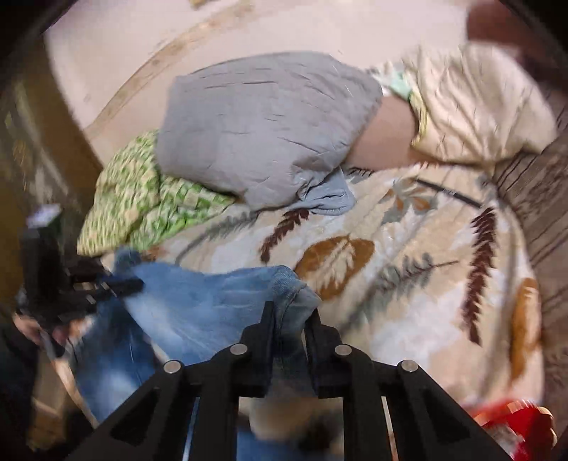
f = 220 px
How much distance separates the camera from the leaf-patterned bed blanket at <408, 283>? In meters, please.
0.244 m.
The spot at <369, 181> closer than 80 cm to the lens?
Yes.
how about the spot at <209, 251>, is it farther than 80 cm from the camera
No.
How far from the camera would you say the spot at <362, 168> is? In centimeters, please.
45.3 cm.
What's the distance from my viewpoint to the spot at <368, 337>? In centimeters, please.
21.9 cm.
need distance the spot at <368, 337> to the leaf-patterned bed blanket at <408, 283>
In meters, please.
0.087 m.
